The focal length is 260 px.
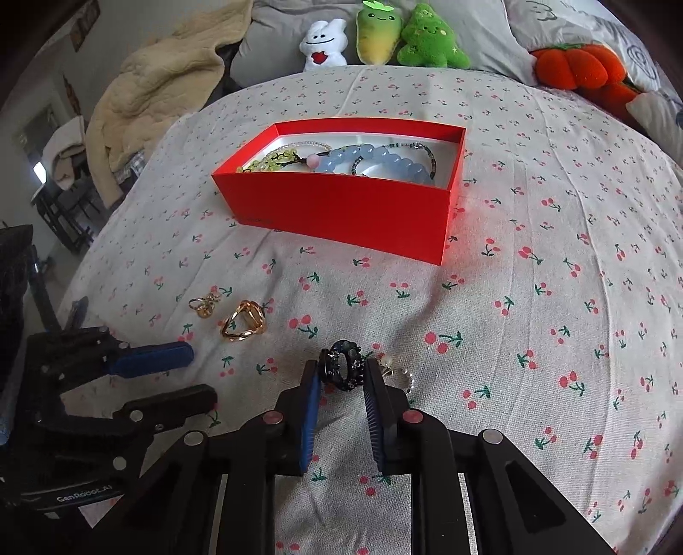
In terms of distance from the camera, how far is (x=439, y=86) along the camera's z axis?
10.46 inches

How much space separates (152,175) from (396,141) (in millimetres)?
615

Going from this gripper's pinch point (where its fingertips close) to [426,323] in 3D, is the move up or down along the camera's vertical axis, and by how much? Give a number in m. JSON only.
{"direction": "up", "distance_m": 0.024}

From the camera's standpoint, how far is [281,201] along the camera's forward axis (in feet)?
0.547

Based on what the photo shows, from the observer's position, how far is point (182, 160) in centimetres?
37.9

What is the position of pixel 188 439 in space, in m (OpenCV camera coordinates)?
(-0.048, 0.043, 0.063)

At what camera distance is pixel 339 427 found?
0.113 m

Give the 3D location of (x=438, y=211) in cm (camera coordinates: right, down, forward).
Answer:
(4.8, -4.5, 12.1)

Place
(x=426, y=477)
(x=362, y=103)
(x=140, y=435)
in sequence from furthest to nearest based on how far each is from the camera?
(x=362, y=103) → (x=140, y=435) → (x=426, y=477)

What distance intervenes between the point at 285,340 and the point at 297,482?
78 mm

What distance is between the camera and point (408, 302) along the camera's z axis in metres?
0.142

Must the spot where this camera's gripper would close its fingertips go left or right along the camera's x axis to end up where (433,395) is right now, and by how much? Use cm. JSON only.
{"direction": "right", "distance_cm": 4.1}

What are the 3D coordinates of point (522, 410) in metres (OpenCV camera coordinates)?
(0.086, 0.052, 0.096)

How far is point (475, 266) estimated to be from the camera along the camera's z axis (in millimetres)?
143

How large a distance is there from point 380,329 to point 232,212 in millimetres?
181

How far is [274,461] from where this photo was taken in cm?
6.4

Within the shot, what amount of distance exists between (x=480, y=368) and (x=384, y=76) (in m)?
0.439

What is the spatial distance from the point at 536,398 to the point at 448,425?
0.157 feet

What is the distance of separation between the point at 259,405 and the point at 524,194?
9.68 inches

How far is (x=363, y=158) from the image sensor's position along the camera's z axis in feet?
0.555

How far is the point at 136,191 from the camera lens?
1.484ft

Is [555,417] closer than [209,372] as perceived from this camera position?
Yes

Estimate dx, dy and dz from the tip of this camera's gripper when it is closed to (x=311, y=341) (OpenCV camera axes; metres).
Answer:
(-0.018, -0.014, 0.013)

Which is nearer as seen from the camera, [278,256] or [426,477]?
[426,477]

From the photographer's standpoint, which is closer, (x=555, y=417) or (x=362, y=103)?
(x=555, y=417)

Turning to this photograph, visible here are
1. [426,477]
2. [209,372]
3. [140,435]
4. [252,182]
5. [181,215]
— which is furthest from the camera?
[181,215]

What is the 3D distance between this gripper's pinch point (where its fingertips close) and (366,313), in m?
0.035
